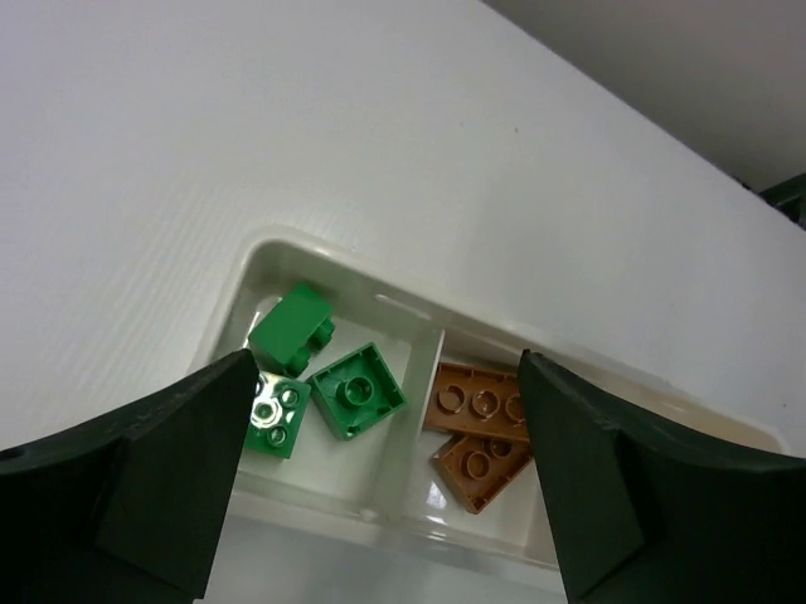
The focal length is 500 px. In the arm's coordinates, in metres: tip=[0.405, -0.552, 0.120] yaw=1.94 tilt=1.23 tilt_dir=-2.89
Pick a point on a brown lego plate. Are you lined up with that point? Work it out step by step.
Brown lego plate: at (476, 466)
Where the gripper would land if it went straight down: (337, 398)
Gap right in the picture ≈ 0.073 m
Gap up in the picture ≈ -0.028 m
Picture right, in the arm's axes = (cos(yaw), sin(yaw)) = (cos(1.94), sin(1.94)) = (-0.361, 0.933)
Picture up, in the arm's axes = (-sin(yaw), cos(yaw)) = (-0.933, -0.361)
Move = gap right × picture right + gap up × picture up = 0.073 × (-0.361, 0.933) + (-0.028) × (-0.933, -0.361) = (0.000, 0.078) m
New position = tip + move = (0.405, -0.552) + (0.000, 0.078) = (0.405, -0.474) m
Distance to move = √(0.000² + 0.078²) = 0.078 m
Lined up (within 0.02 m)? 0.078 ≥ 0.02, so no
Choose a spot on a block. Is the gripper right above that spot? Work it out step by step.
Block: at (281, 397)
Where the gripper would land if it went straight down: (337, 398)
Gap right in the picture ≈ -0.023 m
Gap up in the picture ≈ -0.001 m
Picture right, in the arm's axes = (cos(yaw), sin(yaw)) = (cos(1.94), sin(1.94)) = (-0.361, 0.933)
Picture up, in the arm's axes = (-sin(yaw), cos(yaw)) = (-0.933, -0.361)
Move = gap right × picture right + gap up × picture up = -0.023 × (-0.361, 0.933) + (-0.001) × (-0.933, -0.361) = (0.009, -0.021) m
New position = tip + move = (0.405, -0.552) + (0.009, -0.021) = (0.414, -0.573) m
Distance to move = √(0.009² + (-0.021)²) = 0.023 m
Lined up (within 0.02 m)? 0.023 ≥ 0.02, so no
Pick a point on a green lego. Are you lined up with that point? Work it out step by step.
Green lego: at (357, 393)
Where the gripper would land if it went straight down: (337, 398)
Gap right in the picture ≈ 0.010 m
Gap up in the picture ≈ 0.004 m
Picture right, in the arm's axes = (cos(yaw), sin(yaw)) = (cos(1.94), sin(1.94)) = (-0.361, 0.933)
Picture up, in the arm's axes = (-sin(yaw), cos(yaw)) = (-0.933, -0.361)
Move = gap right × picture right + gap up × picture up = 0.010 × (-0.361, 0.933) + 0.004 × (-0.933, -0.361) = (-0.007, 0.008) m
New position = tip + move = (0.405, -0.552) + (-0.007, 0.008) = (0.398, -0.544) m
Distance to move = √((-0.007)² + 0.008²) = 0.011 m
Lined up (within 0.02 m)? 0.011 < 0.02, so yes
